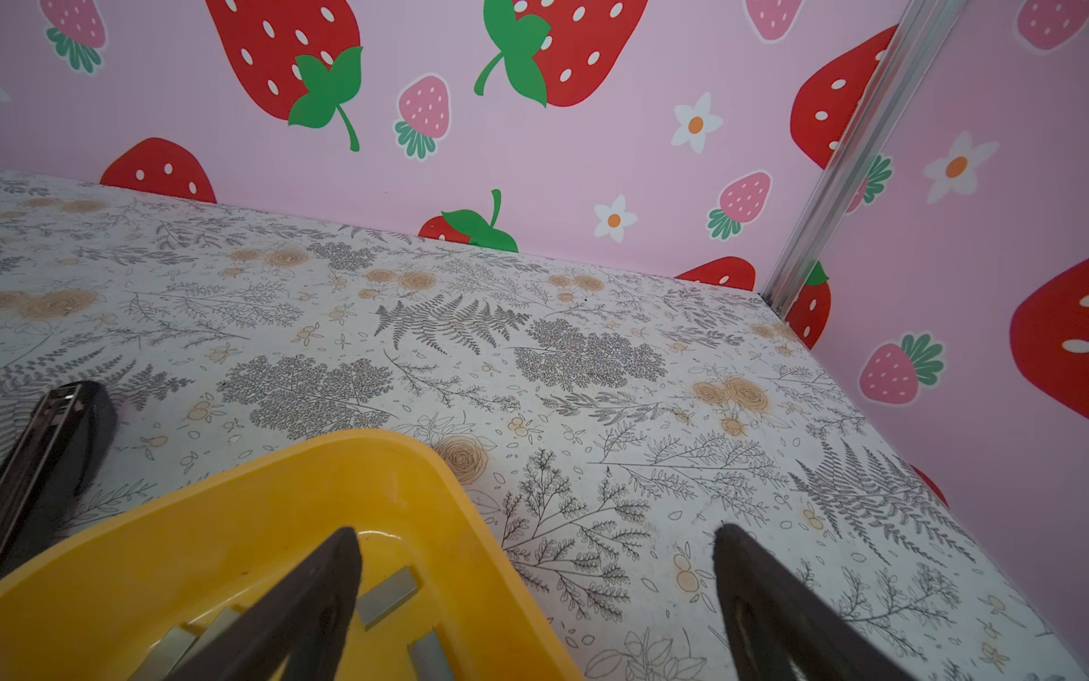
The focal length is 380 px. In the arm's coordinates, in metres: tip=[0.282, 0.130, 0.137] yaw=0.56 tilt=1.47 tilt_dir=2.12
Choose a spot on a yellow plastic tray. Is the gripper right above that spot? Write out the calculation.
Yellow plastic tray: at (194, 554)
Spot straight below the gripper: below the image
Offset right in the image ≈ -0.134 m
Offset up in the image ≈ 0.038 m
Image right, in the arm's axes = (cos(yaw), sin(yaw)) = (cos(0.56), sin(0.56)) = (0.847, 0.531)
Image up, in the arm's axes = (-sin(yaw), cos(yaw)) = (-0.531, 0.847)
Move = offset right × image right + offset up × image up = -0.134 × (0.847, 0.531) + 0.038 × (-0.531, 0.847) = (-0.134, -0.039) m
Target = tip + move = (0.282, 0.130) + (-0.134, -0.039) = (0.148, 0.091) m
Distance to move = √((-0.134)² + (-0.039)²) = 0.140 m
Lined up (within 0.02 m)? 0.140 ≥ 0.02, so no
